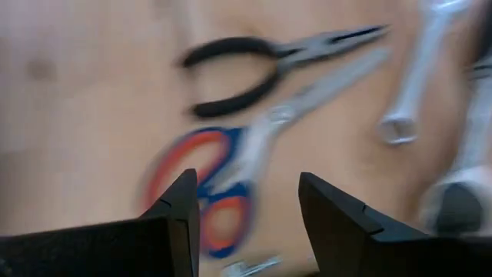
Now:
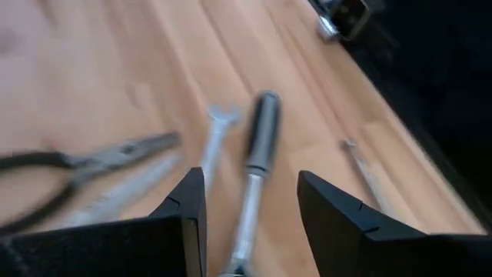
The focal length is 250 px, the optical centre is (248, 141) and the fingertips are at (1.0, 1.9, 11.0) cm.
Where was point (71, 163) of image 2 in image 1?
[276, 52]
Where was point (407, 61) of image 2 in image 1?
out of view
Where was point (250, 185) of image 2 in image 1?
[479, 92]
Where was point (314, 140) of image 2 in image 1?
out of view
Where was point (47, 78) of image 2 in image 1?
out of view
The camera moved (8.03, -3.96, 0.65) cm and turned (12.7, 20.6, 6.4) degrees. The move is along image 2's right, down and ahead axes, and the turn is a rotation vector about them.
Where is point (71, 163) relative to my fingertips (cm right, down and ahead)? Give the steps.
In image 1: (276, 52)
Lens distortion: small
With the camera's turn undone = (276, 52) rotated by (-12.7, -20.6, -6.4) degrees = (178, 112)
Parallax in x = 178 - 71 = 107 px
Pixels from centre = 178 - 248 = -70 px
Depth = (focal length · move right - pixels from centre · move ahead) / parallax = (250 · 8.03 - (-70) · 0.65) / 107 = (2007.5 - (-45.5)) / 107 = 2053 / 107 = 19.2 cm
Right of the camera ≈ -13.7 cm
Down from the camera ≈ 1.8 cm
Offset = (right, down, depth) - fingertips = (-13.7, 1.8, 19.2) - (1.0, 1.9, 11.0) = (-14.7, -0.1, 8.2) cm
Between the fingers? no
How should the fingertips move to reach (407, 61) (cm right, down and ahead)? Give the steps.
In image 1: out of view, so can't triangulate
Depth ≈ 27.5 cm
Right of the camera ≈ 17.8 cm
Down from the camera ≈ -8.9 cm
Offset = (right, down, depth) - fingertips = (17.8, -8.9, 27.5) - (1.0, 1.9, 11.0) = (16.8, -10.8, 16.5) cm
Between the fingers? no
